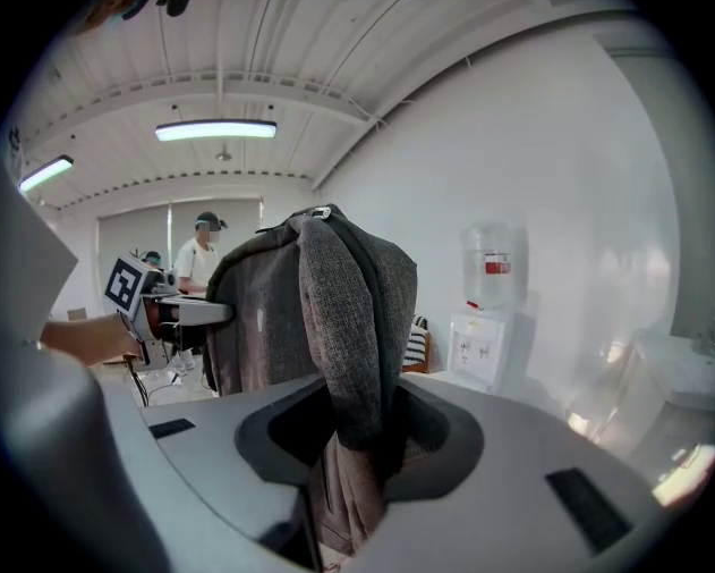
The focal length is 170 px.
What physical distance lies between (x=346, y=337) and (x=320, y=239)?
0.172 ft

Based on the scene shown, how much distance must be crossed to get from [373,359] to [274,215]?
330.7 centimetres

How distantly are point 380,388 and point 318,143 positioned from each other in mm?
2822

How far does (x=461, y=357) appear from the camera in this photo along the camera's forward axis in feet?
2.762

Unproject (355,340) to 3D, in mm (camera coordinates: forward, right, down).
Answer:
(80, -1, 26)

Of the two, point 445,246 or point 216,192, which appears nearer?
point 445,246

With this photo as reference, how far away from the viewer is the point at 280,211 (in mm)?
2779

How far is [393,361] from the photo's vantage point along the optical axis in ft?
0.285

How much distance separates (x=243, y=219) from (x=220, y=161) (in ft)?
3.319

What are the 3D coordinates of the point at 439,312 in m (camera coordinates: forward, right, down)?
(1.262, 0.644, 0.206)

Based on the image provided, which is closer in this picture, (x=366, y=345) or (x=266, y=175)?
(x=366, y=345)

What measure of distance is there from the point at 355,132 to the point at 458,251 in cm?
187.5

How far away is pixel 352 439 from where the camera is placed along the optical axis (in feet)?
0.263

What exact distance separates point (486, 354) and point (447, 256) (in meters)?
0.729

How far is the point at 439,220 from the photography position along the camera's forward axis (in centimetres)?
118.6

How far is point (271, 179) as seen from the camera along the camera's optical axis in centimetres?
258.8

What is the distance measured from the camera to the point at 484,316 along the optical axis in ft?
2.381

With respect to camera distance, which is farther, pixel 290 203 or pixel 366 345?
pixel 290 203

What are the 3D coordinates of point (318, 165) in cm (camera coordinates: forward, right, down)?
(249.4, -65.4, -203.9)

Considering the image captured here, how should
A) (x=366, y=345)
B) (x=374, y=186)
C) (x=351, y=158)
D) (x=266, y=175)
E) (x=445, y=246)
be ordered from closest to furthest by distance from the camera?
(x=366, y=345)
(x=445, y=246)
(x=374, y=186)
(x=351, y=158)
(x=266, y=175)

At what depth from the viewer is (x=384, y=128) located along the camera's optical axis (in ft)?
4.913

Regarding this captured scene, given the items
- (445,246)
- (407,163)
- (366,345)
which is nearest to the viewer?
(366,345)

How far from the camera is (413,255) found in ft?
4.752
